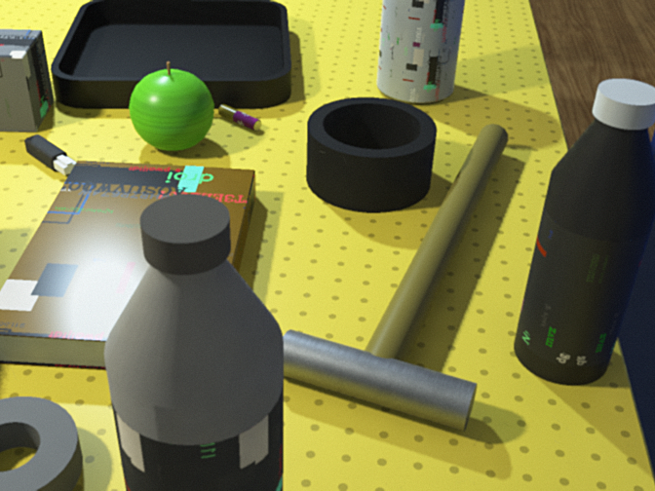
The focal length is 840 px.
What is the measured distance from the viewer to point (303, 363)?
46.5 cm

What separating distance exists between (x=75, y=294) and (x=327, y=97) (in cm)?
36.5

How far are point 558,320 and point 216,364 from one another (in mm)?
242

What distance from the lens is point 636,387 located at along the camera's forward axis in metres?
1.29

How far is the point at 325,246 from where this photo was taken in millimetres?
592

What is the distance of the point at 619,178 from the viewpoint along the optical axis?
41.4 cm

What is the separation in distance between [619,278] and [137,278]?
28.2cm

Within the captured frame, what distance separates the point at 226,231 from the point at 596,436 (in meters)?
0.27

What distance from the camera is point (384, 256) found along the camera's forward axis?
0.58 metres

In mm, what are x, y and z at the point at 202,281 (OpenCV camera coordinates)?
(-42, 12, 283)

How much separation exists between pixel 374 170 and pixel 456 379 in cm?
20.4

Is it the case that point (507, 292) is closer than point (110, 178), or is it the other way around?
point (507, 292)

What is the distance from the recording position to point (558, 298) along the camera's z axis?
1.500ft

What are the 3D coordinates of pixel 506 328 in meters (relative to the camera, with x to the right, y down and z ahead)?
(0.112, 0.052, 0.526)

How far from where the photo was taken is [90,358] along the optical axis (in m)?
0.48

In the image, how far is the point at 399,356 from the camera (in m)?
0.47

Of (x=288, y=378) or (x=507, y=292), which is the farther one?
(x=507, y=292)

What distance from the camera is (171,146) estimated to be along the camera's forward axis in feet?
2.21

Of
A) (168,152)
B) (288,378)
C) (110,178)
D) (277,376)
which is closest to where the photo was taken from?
(277,376)

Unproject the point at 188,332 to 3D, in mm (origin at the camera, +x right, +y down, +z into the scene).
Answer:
(-47, 30, 284)

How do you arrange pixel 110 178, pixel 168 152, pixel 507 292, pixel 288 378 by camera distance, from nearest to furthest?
pixel 288 378
pixel 507 292
pixel 110 178
pixel 168 152

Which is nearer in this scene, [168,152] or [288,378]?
[288,378]

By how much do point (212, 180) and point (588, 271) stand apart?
289mm
